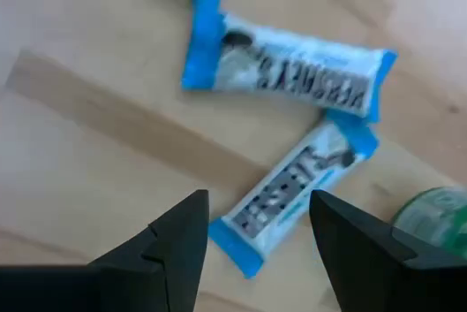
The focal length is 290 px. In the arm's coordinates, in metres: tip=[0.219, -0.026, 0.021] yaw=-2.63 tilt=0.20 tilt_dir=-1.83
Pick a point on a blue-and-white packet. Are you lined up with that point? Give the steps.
Blue-and-white packet: pixel (290, 199)
Going straight down, the gripper lands at: (255, 184)
Offset right in the image ~ 0.017 m
Offset up in the image ~ -0.007 m
Image right, in the arm's axes = (cos(yaw), sin(yaw)) = (cos(-2.63), sin(-2.63)) = (-0.872, -0.490)
Image up, in the arm's axes = (-sin(yaw), cos(yaw)) = (0.490, -0.872)
Move = offset right * image right + offset up * image up = 0.017 * (-0.872, -0.490) + (-0.007) * (0.490, -0.872) = (-0.018, -0.002) m
Target = tip + move = (0.219, -0.026) + (-0.018, -0.002) = (0.201, -0.028) m
Length of the move = sqrt((-0.018)**2 + (-0.002)**2) = 0.018 m
Lined up (within 0.02 m)? 0.018 < 0.02, so yes
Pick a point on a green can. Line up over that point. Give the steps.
Green can: pixel (458, 220)
Going straight down, the gripper lands at: (255, 184)
Offset right in the image ~ 0.088 m
Offset up in the image ~ -0.014 m
Image right, in the arm's axes = (cos(yaw), sin(yaw)) = (cos(-2.63), sin(-2.63)) = (-0.872, -0.490)
Image up, in the arm's axes = (-sin(yaw), cos(yaw)) = (0.490, -0.872)
Move = offset right * image right + offset up * image up = 0.088 * (-0.872, -0.490) + (-0.014) * (0.490, -0.872) = (-0.084, -0.031) m
Target = tip + move = (0.219, -0.026) + (-0.084, -0.031) = (0.135, -0.057) m
Length of the move = sqrt((-0.084)**2 + (-0.031)**2) = 0.090 m
Lined up before moving (within 0.02 m)? 0.090 >= 0.02, so no
